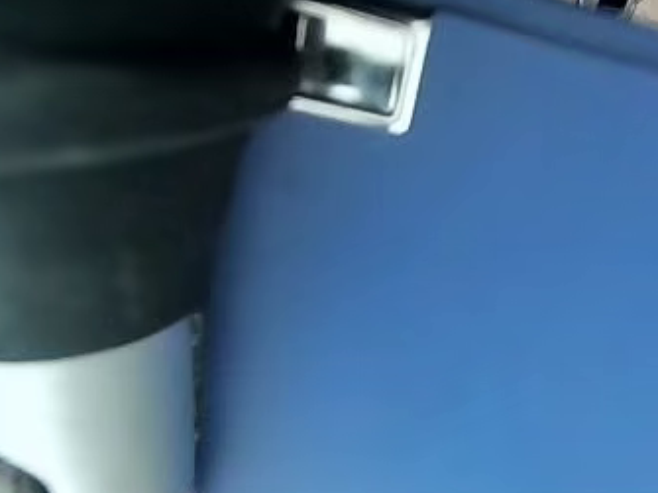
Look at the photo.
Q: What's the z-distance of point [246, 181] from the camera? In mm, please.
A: Roughly 81 millimetres from the viewpoint.
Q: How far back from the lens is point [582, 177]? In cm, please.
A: Looks like 9.1 centimetres.
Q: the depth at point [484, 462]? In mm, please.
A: Roughly 114 millimetres from the viewpoint.
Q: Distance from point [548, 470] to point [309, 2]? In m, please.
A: It's about 0.093 metres.
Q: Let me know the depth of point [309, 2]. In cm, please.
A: The camera is 6.5 centimetres from point [309, 2].
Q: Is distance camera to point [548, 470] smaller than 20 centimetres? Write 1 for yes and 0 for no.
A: 1
